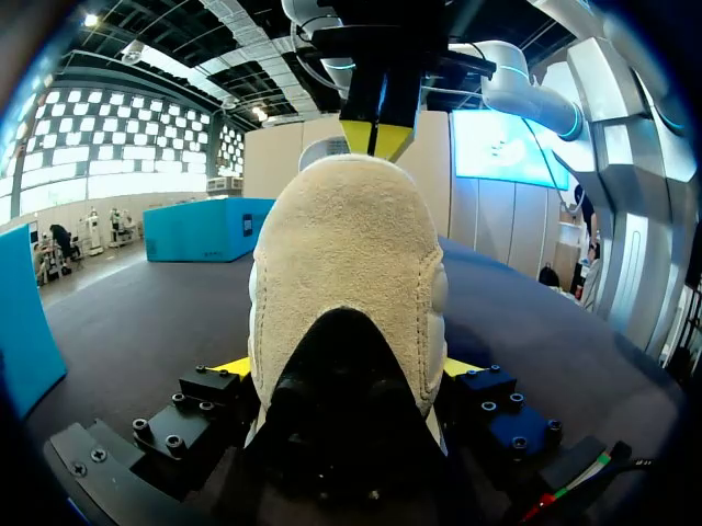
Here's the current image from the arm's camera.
### From the camera, how far is point <252, 113>? Report lengths in millimetres. Leave out the unit.
5721

### Is point <178, 158> nearer to the camera than point <268, 240>, or the other way round?
point <268, 240>

### i need the depth for point <362, 284>
Report lengths in millimetres. Leave out the unit.
75

### Give me the range from the camera to point <283, 204>. Report lengths in millimetres. Leave out the unit.
80

### Estimate how far from the lens point <199, 331> is. Report lengths in millimetres. Leave out the unit.
196

### Distance from point <199, 331> to point <362, 284>? Report lengths in millimetres. Leave out the unit.
208

### What's the range from the camera to point <508, 334>? Report lengths in millimetres. Leave out the unit.
193

